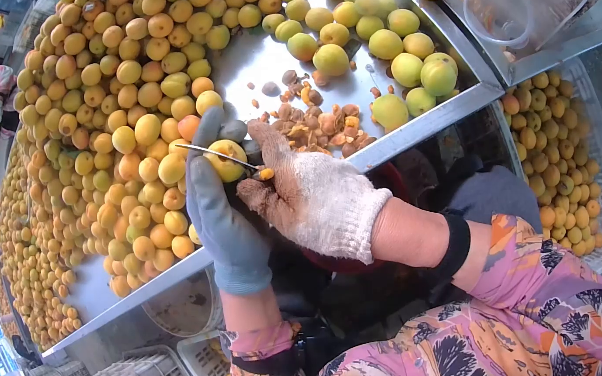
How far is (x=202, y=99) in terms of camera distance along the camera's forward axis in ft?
1.228

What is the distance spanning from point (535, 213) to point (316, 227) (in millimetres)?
258

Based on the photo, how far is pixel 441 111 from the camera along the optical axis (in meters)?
0.271

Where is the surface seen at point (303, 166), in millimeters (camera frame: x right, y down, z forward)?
(2, -17, 210)

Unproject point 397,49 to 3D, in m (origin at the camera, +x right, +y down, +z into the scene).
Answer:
(0.125, -0.185, 0.306)

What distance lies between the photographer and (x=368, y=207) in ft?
0.679

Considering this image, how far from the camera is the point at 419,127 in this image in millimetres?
277

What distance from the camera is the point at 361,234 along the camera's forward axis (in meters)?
0.200

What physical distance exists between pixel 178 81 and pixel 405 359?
1.566 ft

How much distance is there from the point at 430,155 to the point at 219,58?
1.828 ft

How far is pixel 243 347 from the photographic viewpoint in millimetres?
236

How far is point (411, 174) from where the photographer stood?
2.148ft

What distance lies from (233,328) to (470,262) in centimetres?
23.6

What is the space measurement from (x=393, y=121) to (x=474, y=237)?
167mm

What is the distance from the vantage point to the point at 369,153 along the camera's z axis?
297 millimetres

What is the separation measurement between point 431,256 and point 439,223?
0.102 feet

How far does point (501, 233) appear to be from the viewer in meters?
0.189

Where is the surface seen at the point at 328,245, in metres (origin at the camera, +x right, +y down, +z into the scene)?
(0.022, 0.045, 0.207)
